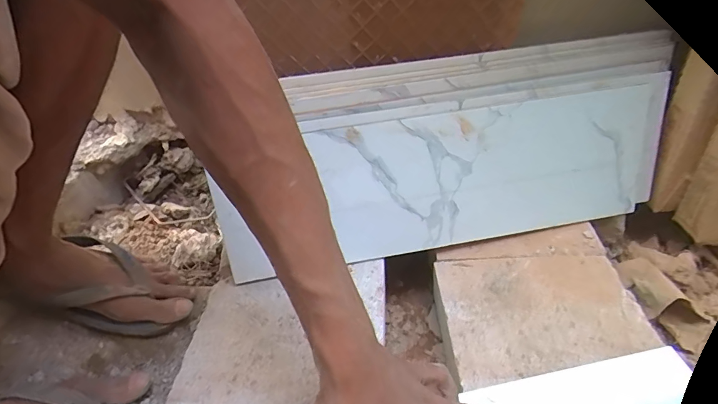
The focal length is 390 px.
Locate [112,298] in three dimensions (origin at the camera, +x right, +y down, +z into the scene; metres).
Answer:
(-0.272, 0.107, 0.432)

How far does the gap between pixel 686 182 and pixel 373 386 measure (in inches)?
18.15

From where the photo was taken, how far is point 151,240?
1.856 feet

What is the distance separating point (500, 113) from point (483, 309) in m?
0.209

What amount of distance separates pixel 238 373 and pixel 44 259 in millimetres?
242

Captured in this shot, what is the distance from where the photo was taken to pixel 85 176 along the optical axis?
57.8cm

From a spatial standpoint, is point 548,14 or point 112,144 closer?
point 548,14

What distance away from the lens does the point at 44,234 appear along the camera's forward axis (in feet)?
1.335

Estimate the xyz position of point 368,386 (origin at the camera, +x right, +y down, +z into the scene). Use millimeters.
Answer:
(6, 117, 246)

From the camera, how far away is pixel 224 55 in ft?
0.691

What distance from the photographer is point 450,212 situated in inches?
17.78

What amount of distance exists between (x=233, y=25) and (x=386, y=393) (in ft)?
0.793

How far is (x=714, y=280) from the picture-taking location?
47.8 cm

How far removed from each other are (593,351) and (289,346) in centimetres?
29.0

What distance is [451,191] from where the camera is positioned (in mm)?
441

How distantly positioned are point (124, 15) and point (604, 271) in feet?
1.591

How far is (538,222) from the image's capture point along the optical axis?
0.472 m

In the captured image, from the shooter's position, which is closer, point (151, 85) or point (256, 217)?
point (256, 217)

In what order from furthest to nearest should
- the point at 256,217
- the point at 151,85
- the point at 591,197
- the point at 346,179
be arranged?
the point at 151,85, the point at 591,197, the point at 346,179, the point at 256,217

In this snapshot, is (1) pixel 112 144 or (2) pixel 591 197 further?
(1) pixel 112 144

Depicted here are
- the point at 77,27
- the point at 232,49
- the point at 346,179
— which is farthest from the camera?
the point at 346,179

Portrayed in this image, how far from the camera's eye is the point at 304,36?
46.5 centimetres

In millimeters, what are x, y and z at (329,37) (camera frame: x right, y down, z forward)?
(-35, -195, 465)
